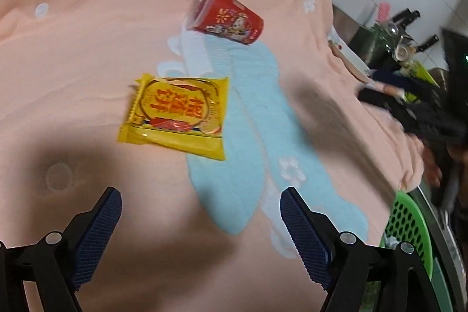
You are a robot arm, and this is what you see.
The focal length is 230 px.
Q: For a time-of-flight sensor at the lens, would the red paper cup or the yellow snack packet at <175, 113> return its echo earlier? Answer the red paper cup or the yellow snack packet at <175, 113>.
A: the yellow snack packet
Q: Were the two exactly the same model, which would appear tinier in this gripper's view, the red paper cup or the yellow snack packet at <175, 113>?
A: the red paper cup
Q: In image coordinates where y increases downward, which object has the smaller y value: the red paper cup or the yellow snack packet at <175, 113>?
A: the red paper cup
